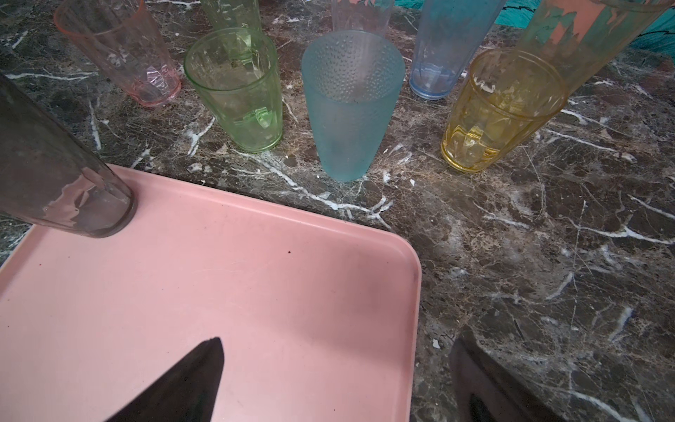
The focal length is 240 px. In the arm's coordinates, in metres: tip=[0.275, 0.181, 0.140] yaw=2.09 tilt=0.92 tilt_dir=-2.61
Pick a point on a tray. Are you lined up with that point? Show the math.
Tray: pixel (289, 282)
Going straight down, the gripper lands at: (333, 347)
Offset right in the picture ≈ -0.042 m
Offset up in the picture ≈ 0.053 m
Picture right, in the arm's axes = (cos(yaw), sin(yaw)) = (cos(2.09), sin(2.09)) = (-0.496, 0.868)
Picture up, in the arm's axes = (-sin(yaw), cos(yaw)) = (-0.868, -0.496)
Move = offset right × picture right + offset up × picture up = -0.042 × (-0.496, 0.868) + 0.053 × (-0.868, -0.496) = (-0.025, -0.063) m
New position = tip + move = (0.275, 0.181) + (-0.025, -0.063) = (0.250, 0.118) m
Length of the move = √((-0.025)² + (-0.063)²) = 0.068 m
Lined up (within 0.02 m)? 0.068 ≥ 0.02, so no
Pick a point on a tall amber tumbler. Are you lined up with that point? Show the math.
Tall amber tumbler: pixel (577, 32)
Going straight down, the gripper lands at: (333, 347)
Offset right in the picture ≈ 0.204 m
Offset up in the picture ≈ 0.218 m
Picture right, in the arm's axes = (cos(yaw), sin(yaw)) = (cos(2.09), sin(2.09)) = (-0.496, 0.868)
Picture up, in the arm's axes = (-sin(yaw), cos(yaw)) = (-0.868, -0.496)
Move = offset right × picture right + offset up × picture up = 0.204 × (-0.496, 0.868) + 0.218 × (-0.868, -0.496) = (-0.290, 0.069) m
New position = tip + move = (0.275, 0.181) + (-0.290, 0.069) = (-0.015, 0.250) m
Length of the move = √((-0.290)² + 0.069²) = 0.298 m
Lined up (within 0.02 m)? 0.298 ≥ 0.02, so no
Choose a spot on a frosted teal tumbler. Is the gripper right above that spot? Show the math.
Frosted teal tumbler: pixel (352, 63)
Going straight down, the gripper lands at: (333, 347)
Offset right in the picture ≈ 0.019 m
Offset up in the picture ≈ 0.208 m
Picture right, in the arm's axes = (cos(yaw), sin(yaw)) = (cos(2.09), sin(2.09)) = (-0.496, 0.868)
Picture up, in the arm's axes = (-sin(yaw), cos(yaw)) = (-0.868, -0.496)
Move = offset right × picture right + offset up × picture up = 0.019 × (-0.496, 0.868) + 0.208 × (-0.868, -0.496) = (-0.190, -0.087) m
New position = tip + move = (0.275, 0.181) + (-0.190, -0.087) = (0.085, 0.094) m
Length of the move = √((-0.190)² + (-0.087)²) = 0.209 m
Lined up (within 0.02 m)? 0.209 ≥ 0.02, so no
